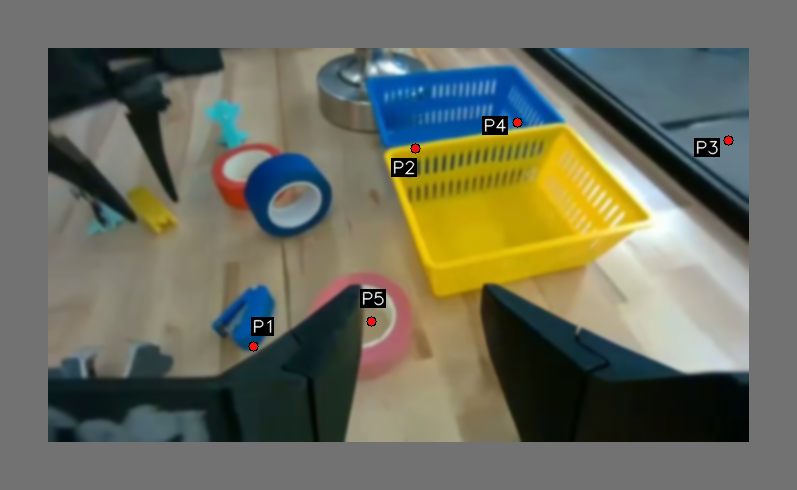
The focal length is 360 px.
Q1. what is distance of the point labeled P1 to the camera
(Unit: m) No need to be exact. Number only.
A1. 0.23

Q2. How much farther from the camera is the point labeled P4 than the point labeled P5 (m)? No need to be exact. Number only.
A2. 0.11

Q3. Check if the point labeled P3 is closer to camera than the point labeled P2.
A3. nope

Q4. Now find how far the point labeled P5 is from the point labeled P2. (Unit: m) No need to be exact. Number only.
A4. 0.13

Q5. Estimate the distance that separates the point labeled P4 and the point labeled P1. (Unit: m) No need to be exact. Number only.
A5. 0.31

